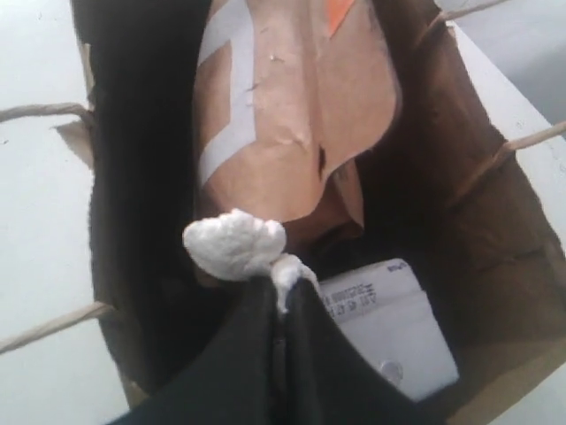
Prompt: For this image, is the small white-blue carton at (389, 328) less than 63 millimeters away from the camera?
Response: no

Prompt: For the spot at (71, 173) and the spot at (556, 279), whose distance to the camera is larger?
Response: the spot at (71, 173)

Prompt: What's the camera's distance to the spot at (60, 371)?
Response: roughly 347 millimeters

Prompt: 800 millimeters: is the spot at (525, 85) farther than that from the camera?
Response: no

